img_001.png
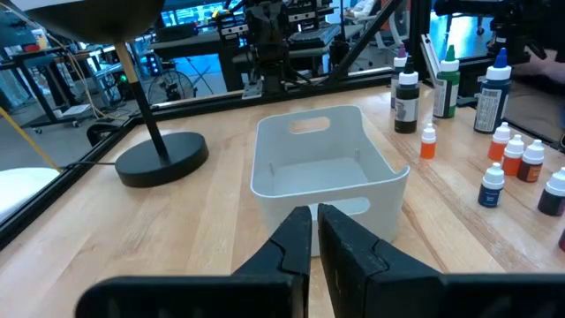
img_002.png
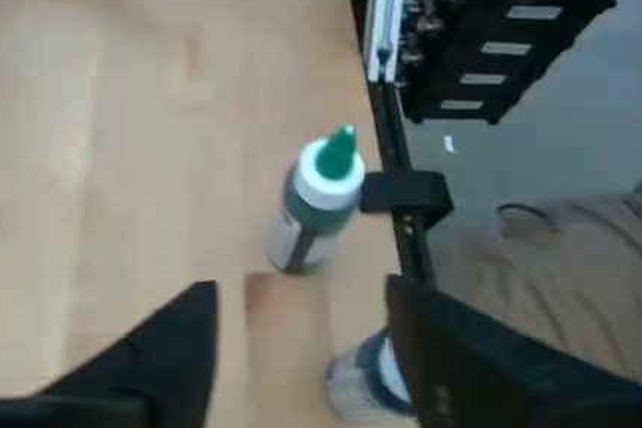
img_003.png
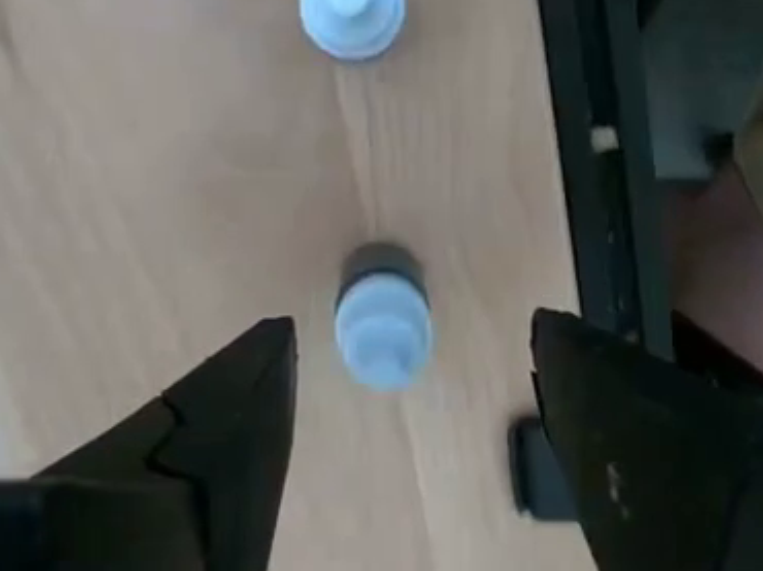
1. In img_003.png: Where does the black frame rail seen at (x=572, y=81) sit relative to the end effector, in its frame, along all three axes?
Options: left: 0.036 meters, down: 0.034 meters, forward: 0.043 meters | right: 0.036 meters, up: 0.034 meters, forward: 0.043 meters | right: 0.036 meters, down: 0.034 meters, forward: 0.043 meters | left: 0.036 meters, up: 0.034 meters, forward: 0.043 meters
right: 0.036 meters, up: 0.034 meters, forward: 0.043 meters
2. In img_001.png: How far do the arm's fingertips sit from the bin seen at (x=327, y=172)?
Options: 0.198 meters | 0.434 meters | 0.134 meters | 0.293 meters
0.293 meters
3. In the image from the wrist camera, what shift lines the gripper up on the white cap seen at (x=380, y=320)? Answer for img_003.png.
Left: 0.005 meters, up: 0.000 meters.
